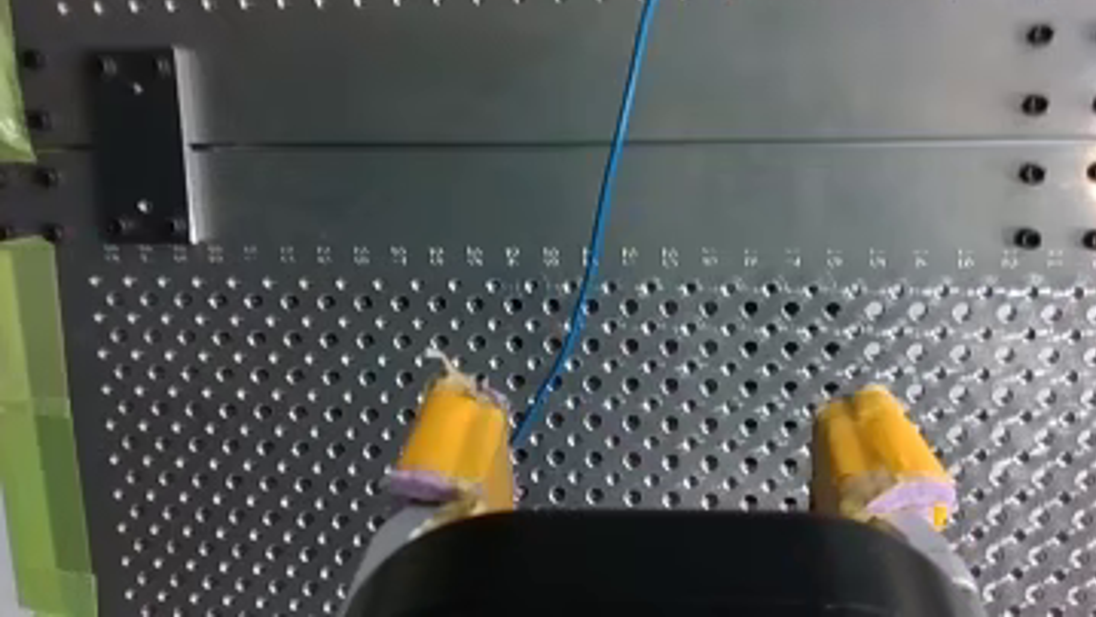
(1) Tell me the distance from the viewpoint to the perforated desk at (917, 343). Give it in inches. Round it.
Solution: 17 inches
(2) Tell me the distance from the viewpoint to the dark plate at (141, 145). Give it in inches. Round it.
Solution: 19 inches
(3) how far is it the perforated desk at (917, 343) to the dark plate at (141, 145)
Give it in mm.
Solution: 403 millimeters
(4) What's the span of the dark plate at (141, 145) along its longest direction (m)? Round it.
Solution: 0.10 meters
